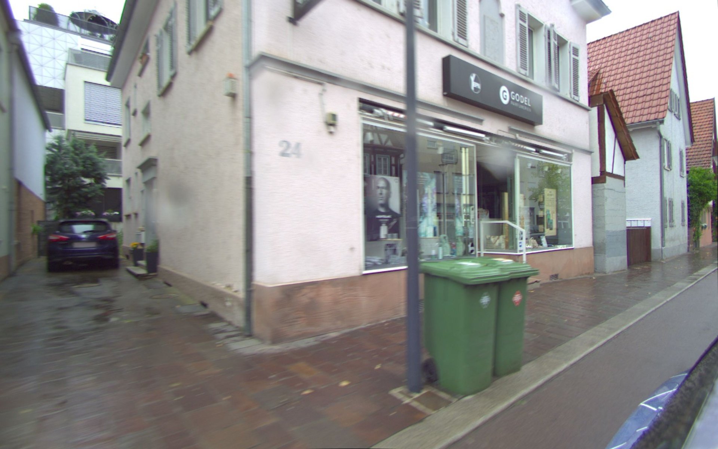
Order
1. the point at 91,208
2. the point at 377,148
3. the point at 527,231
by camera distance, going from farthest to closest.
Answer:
the point at 91,208 > the point at 377,148 > the point at 527,231

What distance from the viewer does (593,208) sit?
35.3ft

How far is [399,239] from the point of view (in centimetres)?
728

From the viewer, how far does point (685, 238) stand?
1857cm

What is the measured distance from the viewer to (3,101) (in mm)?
9080

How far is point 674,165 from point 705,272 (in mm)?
7920

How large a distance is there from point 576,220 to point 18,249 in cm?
1618

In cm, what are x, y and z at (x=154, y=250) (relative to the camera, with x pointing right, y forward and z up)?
(-515, 958, -75)

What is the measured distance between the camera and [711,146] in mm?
25755

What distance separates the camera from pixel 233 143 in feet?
17.8

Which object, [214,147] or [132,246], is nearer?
[214,147]

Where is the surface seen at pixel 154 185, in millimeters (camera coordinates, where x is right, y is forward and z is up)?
(-5277, 9795, 890)

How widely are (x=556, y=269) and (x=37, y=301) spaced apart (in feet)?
36.1

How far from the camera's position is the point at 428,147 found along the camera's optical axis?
24.6 ft

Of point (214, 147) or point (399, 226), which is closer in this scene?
point (214, 147)

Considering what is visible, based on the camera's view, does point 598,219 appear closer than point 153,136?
No

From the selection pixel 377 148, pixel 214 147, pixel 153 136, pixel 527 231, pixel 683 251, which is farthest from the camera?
pixel 683 251

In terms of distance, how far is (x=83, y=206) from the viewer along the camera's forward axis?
19.8m

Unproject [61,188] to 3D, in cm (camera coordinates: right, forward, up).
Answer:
(-1543, 1956, 162)

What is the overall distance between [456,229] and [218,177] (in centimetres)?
453

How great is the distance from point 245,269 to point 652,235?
55.0ft

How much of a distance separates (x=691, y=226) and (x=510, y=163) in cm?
1719

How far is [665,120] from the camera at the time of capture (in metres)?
15.1
